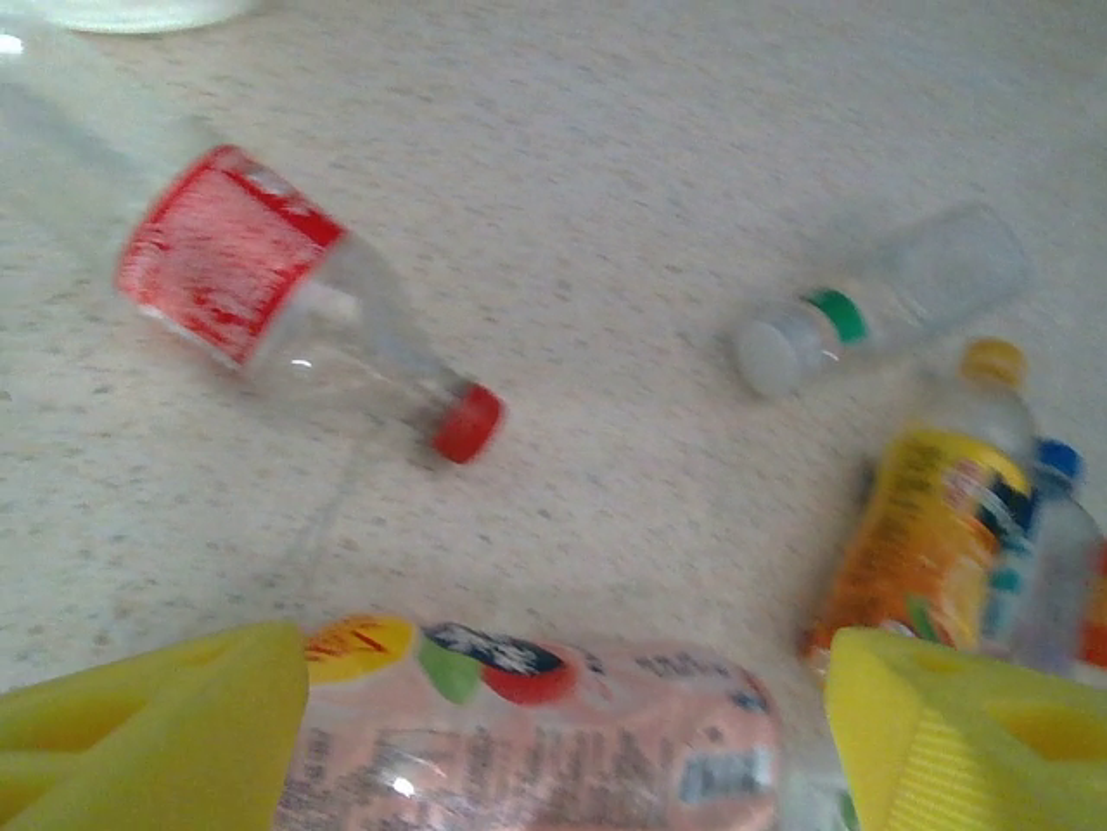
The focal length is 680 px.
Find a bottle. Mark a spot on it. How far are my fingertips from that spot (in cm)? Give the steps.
Where the fingertips would meet: pixel (562, 662), depth ≈ 9.3 cm
Bottle: pixel (210, 241), depth ≈ 20.1 cm
Forward = object depth − fingertip depth = 20.1 − 9.3 = 10.8 cm
Right of the fingertips ≈ -10.4 cm
Down from the fingertips ≈ -8.6 cm
Distance = √(forward² + right² + down²) = √(10.8² + (-10.4)² + (-8.6)²) = 17.3 cm
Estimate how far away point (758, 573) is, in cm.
31.3
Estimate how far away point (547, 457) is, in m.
0.287
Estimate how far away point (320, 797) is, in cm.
17.1
